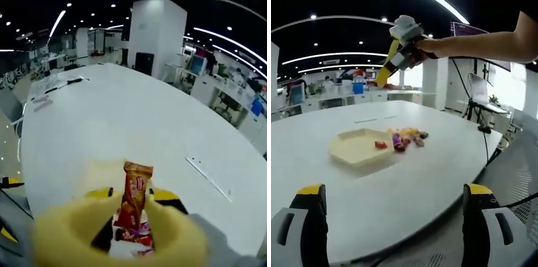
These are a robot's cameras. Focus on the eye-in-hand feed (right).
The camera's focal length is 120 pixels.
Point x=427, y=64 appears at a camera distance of 406.8 centimeters.
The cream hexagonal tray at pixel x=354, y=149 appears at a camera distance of 34.6 centimeters.
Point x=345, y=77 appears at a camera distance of 493.3 centimeters.
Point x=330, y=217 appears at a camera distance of 13.7 centimeters.
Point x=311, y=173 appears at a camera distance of 22.0 centimeters.
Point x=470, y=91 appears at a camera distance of 80.4 centimeters.
